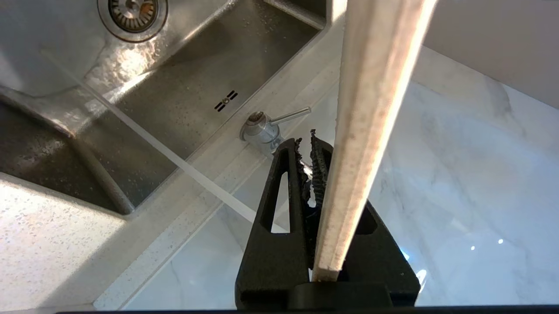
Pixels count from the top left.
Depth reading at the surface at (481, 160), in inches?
20.9
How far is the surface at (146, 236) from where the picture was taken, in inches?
19.5
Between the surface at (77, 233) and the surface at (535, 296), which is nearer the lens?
surface at (77, 233)
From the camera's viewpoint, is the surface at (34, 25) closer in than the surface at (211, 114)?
Yes.
